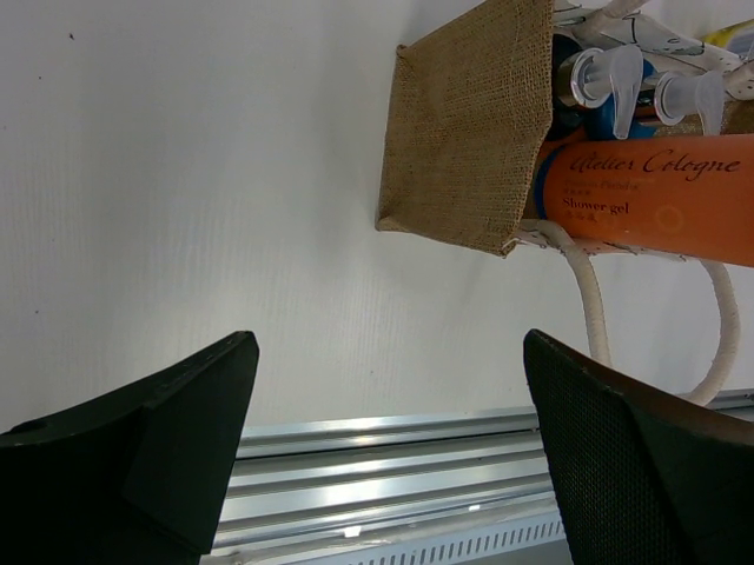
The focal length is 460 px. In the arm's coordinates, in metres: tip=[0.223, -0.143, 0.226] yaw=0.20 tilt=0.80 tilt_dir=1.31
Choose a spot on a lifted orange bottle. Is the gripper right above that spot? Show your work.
Lifted orange bottle: pixel (660, 194)
Spot straight below the gripper: (271, 265)
Gap right in the picture ≈ 0.135 m
Gap up in the picture ≈ 0.048 m
Picture right, in the arm's axes = (cos(yaw), sin(yaw)) = (cos(0.20), sin(0.20)) = (0.980, 0.199)
Picture up, in the arm's axes = (-sin(yaw), cos(yaw)) = (-0.199, 0.980)
Move = gap right * picture right + gap up * picture up = 0.135 * (0.980, 0.199) + 0.048 * (-0.199, 0.980) = (0.123, 0.074) m
New position = tip + move = (0.223, -0.143) + (0.123, 0.074) = (0.346, -0.069) m
Length of the move = sqrt(0.123^2 + 0.074^2) = 0.144 m
Lined up (within 0.02 m)? 0.144 >= 0.02, so no
